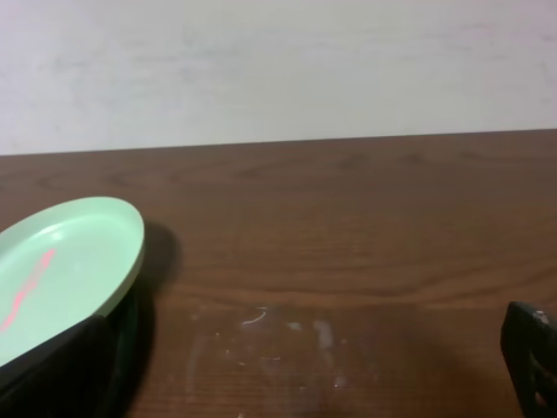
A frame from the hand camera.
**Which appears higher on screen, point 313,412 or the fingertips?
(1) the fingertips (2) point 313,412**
1

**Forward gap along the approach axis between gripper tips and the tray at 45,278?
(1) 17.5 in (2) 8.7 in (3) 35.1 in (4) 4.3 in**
2

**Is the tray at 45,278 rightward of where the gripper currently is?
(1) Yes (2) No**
2

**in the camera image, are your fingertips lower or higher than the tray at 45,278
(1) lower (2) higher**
1

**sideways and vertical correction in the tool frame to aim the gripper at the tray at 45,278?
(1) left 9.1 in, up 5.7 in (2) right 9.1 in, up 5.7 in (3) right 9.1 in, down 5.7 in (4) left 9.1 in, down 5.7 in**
4

